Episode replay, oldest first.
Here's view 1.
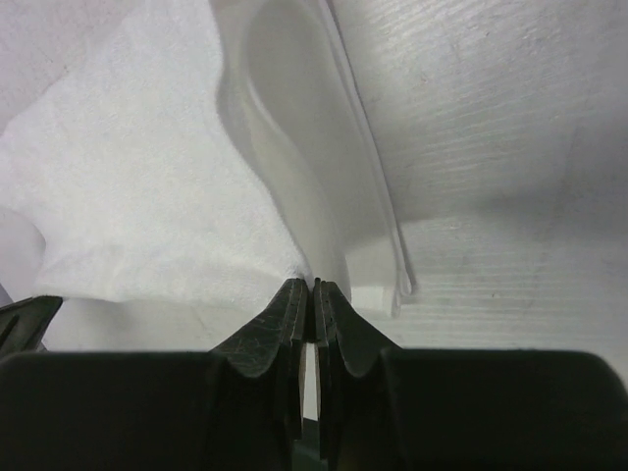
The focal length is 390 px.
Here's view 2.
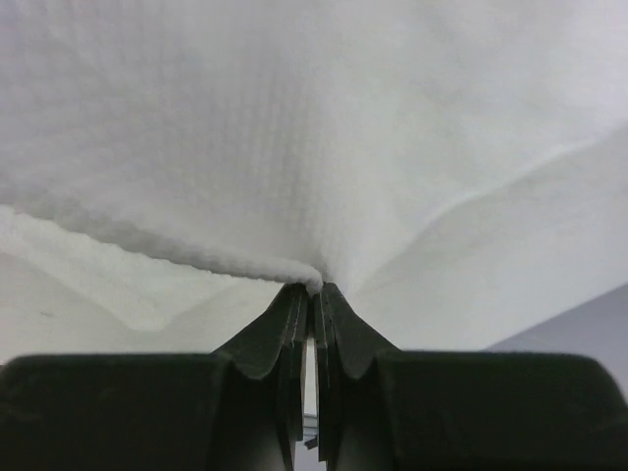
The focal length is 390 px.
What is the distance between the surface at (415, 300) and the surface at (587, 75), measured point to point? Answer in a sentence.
My estimate is 18.7 centimeters.

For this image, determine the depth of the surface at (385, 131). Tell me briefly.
Close to 15.9 centimeters.

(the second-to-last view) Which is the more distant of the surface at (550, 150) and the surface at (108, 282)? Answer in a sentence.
The more distant is the surface at (108, 282).

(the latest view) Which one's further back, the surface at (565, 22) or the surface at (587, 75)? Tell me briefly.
The surface at (587, 75).

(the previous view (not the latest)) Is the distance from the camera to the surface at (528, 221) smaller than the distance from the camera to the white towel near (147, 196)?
Yep

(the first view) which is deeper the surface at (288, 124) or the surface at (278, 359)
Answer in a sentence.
The surface at (288, 124), it's more distant.

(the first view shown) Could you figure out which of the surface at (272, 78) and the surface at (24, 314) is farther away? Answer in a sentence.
The surface at (24, 314) lies farther out.

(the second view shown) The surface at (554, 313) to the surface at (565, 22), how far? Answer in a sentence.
That's roughly 39.6 centimeters.

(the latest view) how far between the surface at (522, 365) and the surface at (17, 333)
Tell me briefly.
Looks like 24.1 centimeters.

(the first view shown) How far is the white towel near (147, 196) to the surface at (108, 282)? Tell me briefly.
About 10.2 centimeters, straight-line.

